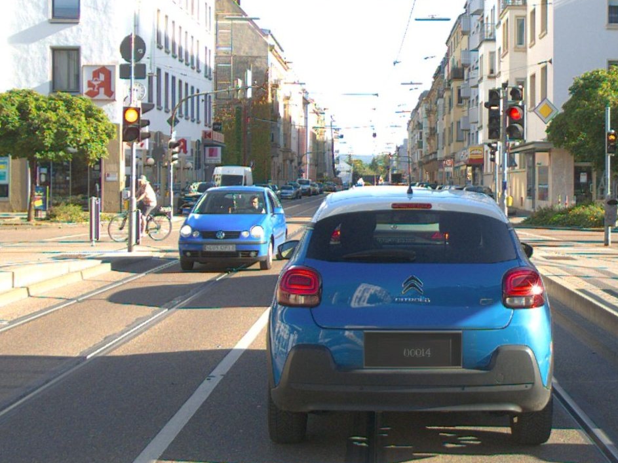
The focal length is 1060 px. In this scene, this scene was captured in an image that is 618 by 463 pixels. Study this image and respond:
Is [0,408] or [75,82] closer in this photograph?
[0,408]

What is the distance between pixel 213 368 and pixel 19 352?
6.74 feet

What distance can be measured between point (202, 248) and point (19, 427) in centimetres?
1195

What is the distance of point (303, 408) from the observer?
5935 mm

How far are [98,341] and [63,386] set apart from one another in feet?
7.92

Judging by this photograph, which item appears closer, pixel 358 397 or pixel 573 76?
pixel 358 397

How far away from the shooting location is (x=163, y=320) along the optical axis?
12.3m

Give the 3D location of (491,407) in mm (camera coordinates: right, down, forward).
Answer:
(1001, 922, 5778)

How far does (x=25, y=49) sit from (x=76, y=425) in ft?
149

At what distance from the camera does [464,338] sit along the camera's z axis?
229 inches

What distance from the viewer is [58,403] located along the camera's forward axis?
7.71 metres

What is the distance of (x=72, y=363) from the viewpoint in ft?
30.8

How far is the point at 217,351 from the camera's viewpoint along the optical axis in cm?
984

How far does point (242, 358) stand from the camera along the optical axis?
935 cm

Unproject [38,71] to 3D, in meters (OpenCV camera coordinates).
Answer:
(-12.34, -7.03, 49.79)

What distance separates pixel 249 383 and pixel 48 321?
15.5ft

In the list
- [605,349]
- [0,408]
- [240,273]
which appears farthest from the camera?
[240,273]

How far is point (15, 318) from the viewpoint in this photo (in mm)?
12526

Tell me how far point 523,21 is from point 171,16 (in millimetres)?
20103

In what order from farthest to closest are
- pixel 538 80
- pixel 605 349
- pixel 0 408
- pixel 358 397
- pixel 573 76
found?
pixel 538 80, pixel 573 76, pixel 605 349, pixel 0 408, pixel 358 397

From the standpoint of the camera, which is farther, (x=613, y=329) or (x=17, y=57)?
(x=17, y=57)

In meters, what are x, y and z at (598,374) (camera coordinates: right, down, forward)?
(2.38, 1.13, 8.58)

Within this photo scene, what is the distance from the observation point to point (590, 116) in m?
38.5
